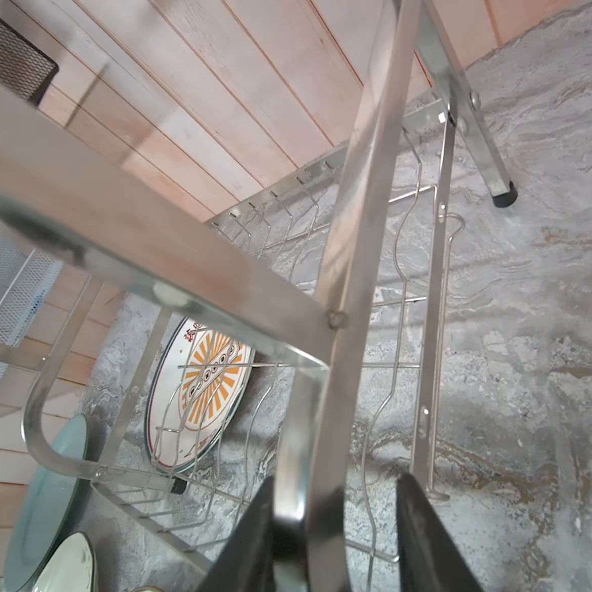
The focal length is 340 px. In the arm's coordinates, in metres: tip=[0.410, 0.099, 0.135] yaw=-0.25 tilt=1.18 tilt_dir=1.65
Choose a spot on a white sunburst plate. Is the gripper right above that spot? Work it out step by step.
White sunburst plate: pixel (203, 376)
Going straight down, the gripper lands at: (343, 495)
Offset right in the image ≈ -0.298 m
Offset up in the image ≈ 0.147 m
Image right, in the arm's axes = (cos(yaw), sin(yaw)) = (cos(-0.25), sin(-0.25)) = (0.969, -0.247)
Image up, in the arm's axes = (-sin(yaw), cos(yaw)) = (0.247, 0.969)
Move = offset right · image right + offset up · image up = -0.298 · (0.969, -0.247) + 0.147 · (0.247, 0.969) = (-0.252, 0.216) m
New position = tip + move = (0.410, 0.099) + (-0.252, 0.216) = (0.158, 0.315) m
Distance to move = √((-0.252)² + 0.216²) = 0.332 m
Lined up (within 0.02 m)? 0.332 ≥ 0.02, so no
